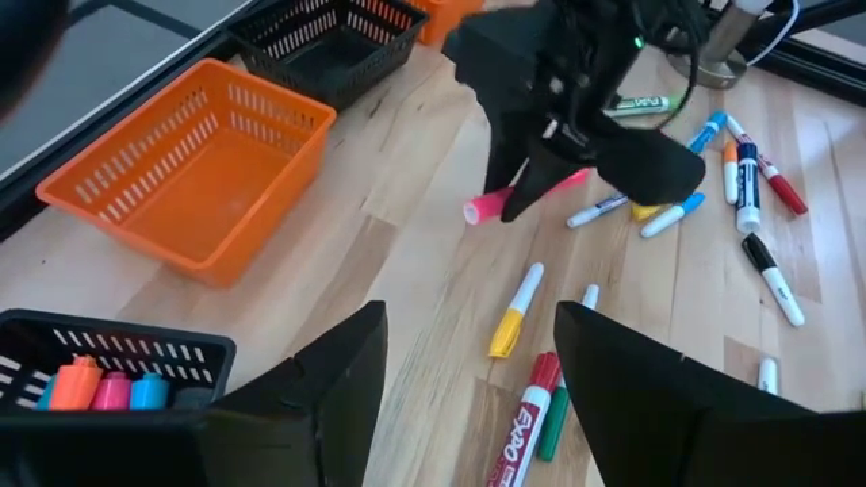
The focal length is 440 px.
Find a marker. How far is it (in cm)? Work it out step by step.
Pixel: (755, 250)
Opposite edges: (747, 236), (803, 324)
Size in the image = √((803 - 747)² + (324 - 236)²) = 104 px
Physical size ≈ 8.4 cm
Distance = focal length · physical size / size in the image = 440 · 8.4 / 104 = 35.5 cm
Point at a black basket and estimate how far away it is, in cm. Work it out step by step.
Pixel: (322, 46)
Opposite edges: (241, 54), (409, 54)
Size in the image = 409 - 241 = 168 px
Physical size ≈ 15.4 cm
Distance = focal length · physical size / size in the image = 440 · 15.4 / 168 = 40.3 cm
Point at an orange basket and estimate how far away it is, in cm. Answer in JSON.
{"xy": [187, 183], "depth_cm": 33.0}
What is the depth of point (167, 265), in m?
0.29
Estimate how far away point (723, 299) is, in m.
0.36
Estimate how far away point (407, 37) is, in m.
0.41
